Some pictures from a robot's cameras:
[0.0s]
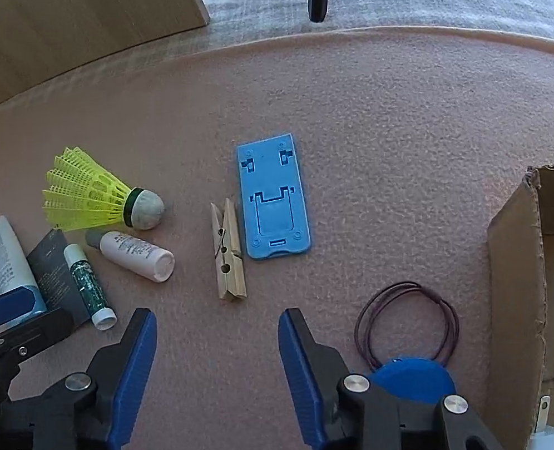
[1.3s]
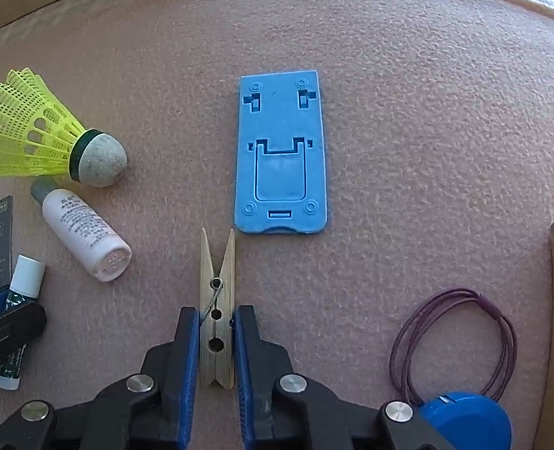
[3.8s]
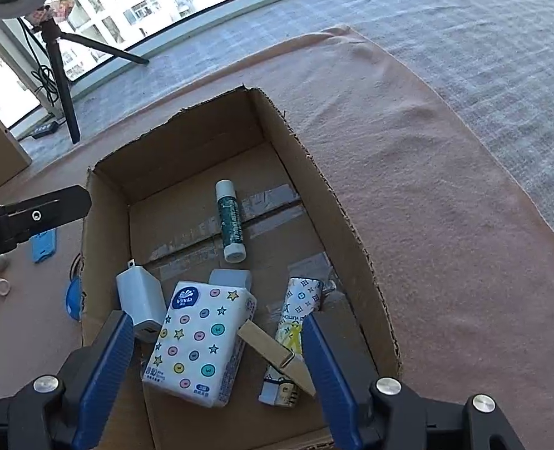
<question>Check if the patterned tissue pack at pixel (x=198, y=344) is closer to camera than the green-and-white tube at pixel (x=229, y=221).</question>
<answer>yes</answer>
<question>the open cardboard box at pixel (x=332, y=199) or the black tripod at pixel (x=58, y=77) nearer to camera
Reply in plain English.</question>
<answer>Looking at the open cardboard box at pixel (x=332, y=199) and the black tripod at pixel (x=58, y=77), what sits nearer the lens is the open cardboard box.</answer>
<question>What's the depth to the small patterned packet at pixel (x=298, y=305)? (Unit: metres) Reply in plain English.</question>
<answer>The small patterned packet at pixel (x=298, y=305) sits 0.210 meters from the camera.</answer>
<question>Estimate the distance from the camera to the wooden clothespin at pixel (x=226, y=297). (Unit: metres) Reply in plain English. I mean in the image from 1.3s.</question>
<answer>The z-distance from the camera to the wooden clothespin at pixel (x=226, y=297) is 0.125 meters.</answer>
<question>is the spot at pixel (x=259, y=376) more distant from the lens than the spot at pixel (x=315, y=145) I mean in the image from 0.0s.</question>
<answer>no</answer>
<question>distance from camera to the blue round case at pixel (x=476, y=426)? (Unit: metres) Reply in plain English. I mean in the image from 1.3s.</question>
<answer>The blue round case at pixel (x=476, y=426) lies at roughly 0.089 meters from the camera.</answer>
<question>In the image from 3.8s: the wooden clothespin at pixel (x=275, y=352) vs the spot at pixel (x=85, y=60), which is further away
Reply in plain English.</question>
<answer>Between the spot at pixel (x=85, y=60) and the wooden clothespin at pixel (x=275, y=352), the one that lies farther from the camera is the spot at pixel (x=85, y=60).</answer>
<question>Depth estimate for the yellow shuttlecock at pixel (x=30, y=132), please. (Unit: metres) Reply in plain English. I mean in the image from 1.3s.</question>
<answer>The yellow shuttlecock at pixel (x=30, y=132) sits 0.125 meters from the camera.</answer>
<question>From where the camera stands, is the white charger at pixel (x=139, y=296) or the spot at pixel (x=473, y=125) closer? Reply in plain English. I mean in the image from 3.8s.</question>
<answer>The white charger at pixel (x=139, y=296) and the spot at pixel (x=473, y=125) differ in depth, and the closer of them is the white charger at pixel (x=139, y=296).</answer>
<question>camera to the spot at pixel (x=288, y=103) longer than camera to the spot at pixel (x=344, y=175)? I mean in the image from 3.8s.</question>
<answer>yes</answer>
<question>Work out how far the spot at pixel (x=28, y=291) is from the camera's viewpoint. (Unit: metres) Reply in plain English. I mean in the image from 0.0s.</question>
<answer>The camera is separated from the spot at pixel (x=28, y=291) by 0.186 meters.</answer>
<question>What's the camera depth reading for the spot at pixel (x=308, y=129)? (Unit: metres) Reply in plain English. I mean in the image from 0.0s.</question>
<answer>Relative to the camera, the spot at pixel (x=308, y=129) sits at a depth of 0.221 meters.</answer>
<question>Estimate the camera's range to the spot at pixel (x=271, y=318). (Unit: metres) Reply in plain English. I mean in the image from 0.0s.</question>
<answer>In camera coordinates, the spot at pixel (x=271, y=318) has a depth of 0.182 meters.</answer>
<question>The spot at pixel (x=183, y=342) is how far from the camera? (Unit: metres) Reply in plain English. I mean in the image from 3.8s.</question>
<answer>The camera sees the spot at pixel (x=183, y=342) at a depth of 0.194 meters.</answer>
